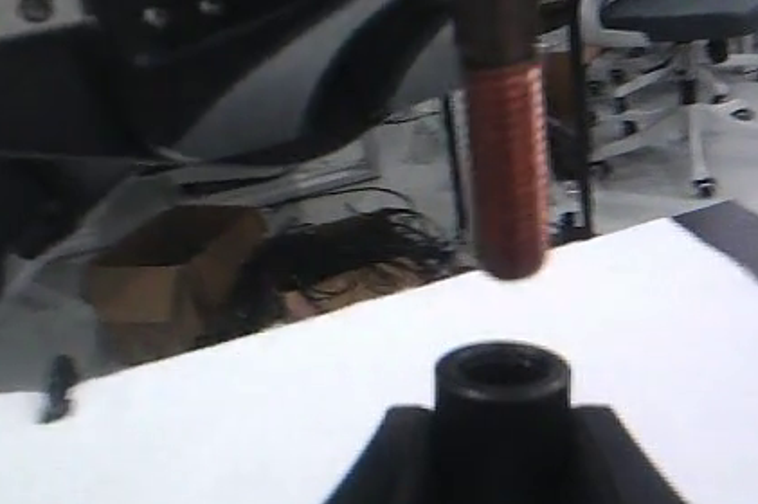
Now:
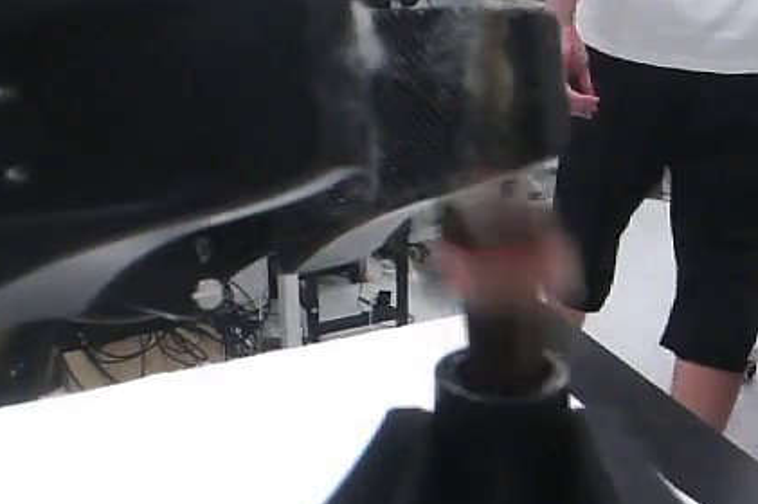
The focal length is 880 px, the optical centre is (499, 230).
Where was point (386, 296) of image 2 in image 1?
[571, 216]
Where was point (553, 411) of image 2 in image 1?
on the gripper
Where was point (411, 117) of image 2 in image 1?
moved
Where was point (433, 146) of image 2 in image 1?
moved
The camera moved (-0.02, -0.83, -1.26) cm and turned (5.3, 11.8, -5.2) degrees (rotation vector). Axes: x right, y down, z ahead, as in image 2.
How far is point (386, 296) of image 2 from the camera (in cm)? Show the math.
Match in image 1: (571, 216)
Lens distortion: small
Corrected for the turn = (571, 216) rotated by (-5.3, -11.8, 5.2) degrees = (386, 296)
Shift in x = 386 - 386 = 0 px, too small to triangulate
Depth ≈ 240.5 cm
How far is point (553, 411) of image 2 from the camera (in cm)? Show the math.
Match in image 1: it moves with the camera, so can't triangulate
Depth ≈ 10.7 cm
